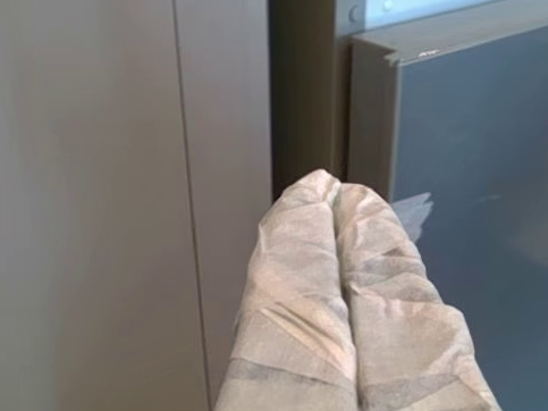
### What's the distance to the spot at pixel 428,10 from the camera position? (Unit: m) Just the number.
0.552

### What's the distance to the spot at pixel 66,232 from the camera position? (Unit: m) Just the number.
0.466

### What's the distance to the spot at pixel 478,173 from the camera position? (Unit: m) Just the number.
0.554

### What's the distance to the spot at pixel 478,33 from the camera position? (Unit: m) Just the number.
0.510

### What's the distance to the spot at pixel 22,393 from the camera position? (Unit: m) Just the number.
0.491

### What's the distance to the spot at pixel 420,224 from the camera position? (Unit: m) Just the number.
0.537

